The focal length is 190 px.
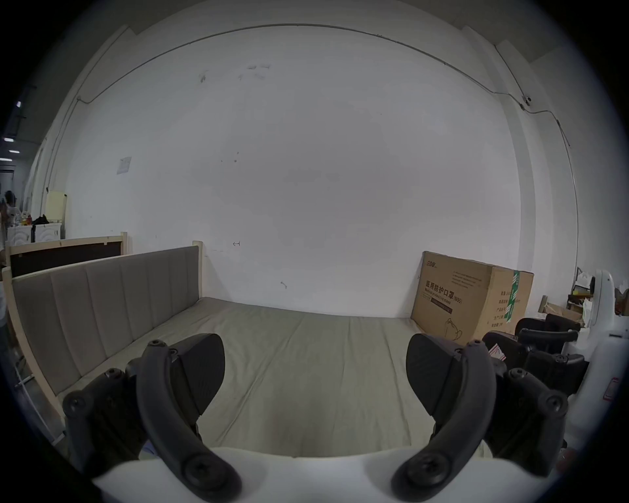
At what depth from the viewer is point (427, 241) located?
1.14 metres

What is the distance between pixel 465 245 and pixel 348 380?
1299mm

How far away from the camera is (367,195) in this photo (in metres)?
1.10

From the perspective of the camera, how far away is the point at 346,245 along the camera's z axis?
1126 millimetres

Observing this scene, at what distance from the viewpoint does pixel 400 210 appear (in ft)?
3.64

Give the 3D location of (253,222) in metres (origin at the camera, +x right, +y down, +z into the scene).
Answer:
(-0.375, -0.184, 1.099)

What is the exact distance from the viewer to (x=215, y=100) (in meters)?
0.99

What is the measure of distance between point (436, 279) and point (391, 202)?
0.56 meters

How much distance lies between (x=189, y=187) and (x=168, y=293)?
2.449 ft

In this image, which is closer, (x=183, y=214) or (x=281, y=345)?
(x=281, y=345)

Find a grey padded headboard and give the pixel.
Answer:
(103, 305)

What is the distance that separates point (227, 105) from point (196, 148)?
0.40 m

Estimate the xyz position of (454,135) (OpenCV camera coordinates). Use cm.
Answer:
(114.1, -95.3, 103.5)

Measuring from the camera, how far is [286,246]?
3.671 feet

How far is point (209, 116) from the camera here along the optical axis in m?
1.00

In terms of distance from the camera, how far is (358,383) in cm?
54.7

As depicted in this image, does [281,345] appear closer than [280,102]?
Yes
